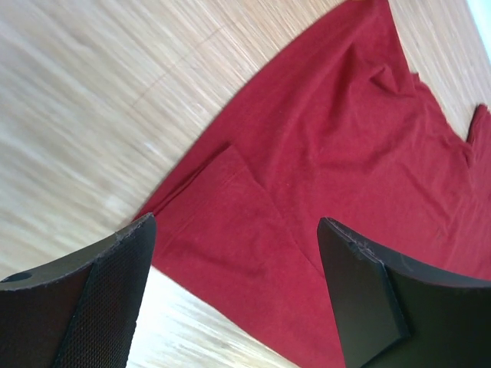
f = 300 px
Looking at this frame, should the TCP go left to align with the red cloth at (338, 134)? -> no
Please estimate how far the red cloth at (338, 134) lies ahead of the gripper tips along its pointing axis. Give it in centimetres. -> approximately 17.1cm
